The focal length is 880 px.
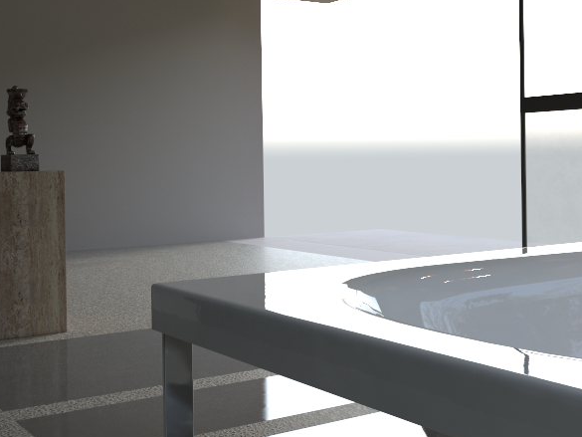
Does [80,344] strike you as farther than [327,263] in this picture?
No

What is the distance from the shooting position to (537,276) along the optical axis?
1.92 meters

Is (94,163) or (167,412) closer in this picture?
(167,412)

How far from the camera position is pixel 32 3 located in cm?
719

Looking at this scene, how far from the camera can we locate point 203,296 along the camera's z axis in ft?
4.78

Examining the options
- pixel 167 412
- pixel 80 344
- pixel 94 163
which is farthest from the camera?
pixel 94 163

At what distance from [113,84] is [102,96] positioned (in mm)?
146

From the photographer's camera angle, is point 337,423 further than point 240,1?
No

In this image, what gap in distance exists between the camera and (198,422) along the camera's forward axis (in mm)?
2498

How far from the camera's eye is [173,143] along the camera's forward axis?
7.95 meters

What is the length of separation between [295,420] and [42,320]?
5.56 feet

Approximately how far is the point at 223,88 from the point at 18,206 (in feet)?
15.3

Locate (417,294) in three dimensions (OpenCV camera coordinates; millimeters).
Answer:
(244, 145, 1709)

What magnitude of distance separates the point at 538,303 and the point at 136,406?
51.8 inches

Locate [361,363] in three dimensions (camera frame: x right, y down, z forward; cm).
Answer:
(9, 18, 110)

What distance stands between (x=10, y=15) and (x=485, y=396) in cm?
690

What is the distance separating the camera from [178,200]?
8004 millimetres

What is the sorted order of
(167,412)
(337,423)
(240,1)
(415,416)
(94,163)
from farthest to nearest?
1. (240,1)
2. (94,163)
3. (337,423)
4. (167,412)
5. (415,416)

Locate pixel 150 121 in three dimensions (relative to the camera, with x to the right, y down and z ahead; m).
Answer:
(-1.25, -0.86, 7.82)

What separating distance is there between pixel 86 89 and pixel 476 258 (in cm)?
606

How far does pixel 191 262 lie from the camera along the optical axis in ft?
21.2

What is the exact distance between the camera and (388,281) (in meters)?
1.69

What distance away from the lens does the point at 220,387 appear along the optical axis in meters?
2.87
